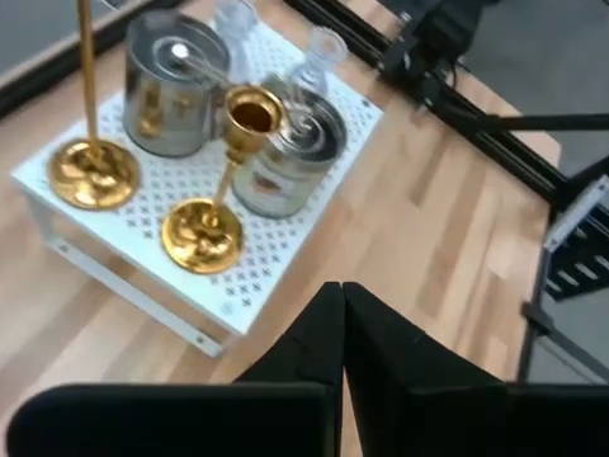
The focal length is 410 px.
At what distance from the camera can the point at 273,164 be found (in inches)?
12.53

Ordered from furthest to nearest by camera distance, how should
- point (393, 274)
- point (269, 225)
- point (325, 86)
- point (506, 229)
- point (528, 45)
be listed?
1. point (528, 45)
2. point (506, 229)
3. point (393, 274)
4. point (325, 86)
5. point (269, 225)

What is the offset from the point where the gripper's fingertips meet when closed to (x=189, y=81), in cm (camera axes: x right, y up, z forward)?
(-9.6, 13.0, 19.9)

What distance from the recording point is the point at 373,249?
598 mm

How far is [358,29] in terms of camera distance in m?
0.776

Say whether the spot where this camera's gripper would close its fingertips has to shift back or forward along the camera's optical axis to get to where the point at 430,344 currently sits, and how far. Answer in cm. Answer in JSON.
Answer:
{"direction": "back", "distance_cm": 3.9}

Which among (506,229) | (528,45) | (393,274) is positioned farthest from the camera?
(528,45)

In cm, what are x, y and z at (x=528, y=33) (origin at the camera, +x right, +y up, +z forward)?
(169.7, 147.4, 308.6)

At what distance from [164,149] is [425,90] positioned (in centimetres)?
55.2

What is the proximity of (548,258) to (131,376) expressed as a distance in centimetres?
69.9

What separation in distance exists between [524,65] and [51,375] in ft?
10.766

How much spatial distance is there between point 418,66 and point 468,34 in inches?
3.76

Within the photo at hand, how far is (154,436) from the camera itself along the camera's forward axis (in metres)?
0.036

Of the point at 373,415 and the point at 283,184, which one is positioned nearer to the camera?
the point at 373,415

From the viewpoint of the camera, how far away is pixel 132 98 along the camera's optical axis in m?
0.320

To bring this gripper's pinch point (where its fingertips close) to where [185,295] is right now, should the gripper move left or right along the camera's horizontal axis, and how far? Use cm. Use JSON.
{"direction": "left", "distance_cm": 10.5}

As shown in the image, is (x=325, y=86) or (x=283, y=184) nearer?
(x=283, y=184)

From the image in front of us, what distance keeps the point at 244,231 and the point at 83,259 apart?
192mm

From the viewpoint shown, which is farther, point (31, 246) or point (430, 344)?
point (31, 246)

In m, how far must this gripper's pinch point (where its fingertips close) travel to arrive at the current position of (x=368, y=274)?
0.475

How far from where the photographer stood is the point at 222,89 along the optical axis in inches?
12.68

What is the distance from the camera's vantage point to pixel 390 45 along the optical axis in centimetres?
77.8

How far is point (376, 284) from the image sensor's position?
22.51 inches

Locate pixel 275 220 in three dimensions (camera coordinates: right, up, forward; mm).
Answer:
(-27, 8, 387)

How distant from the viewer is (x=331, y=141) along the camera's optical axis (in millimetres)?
332

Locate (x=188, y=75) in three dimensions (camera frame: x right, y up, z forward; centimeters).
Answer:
(-8.8, 11.5, 31.1)

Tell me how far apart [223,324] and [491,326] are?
0.458 meters
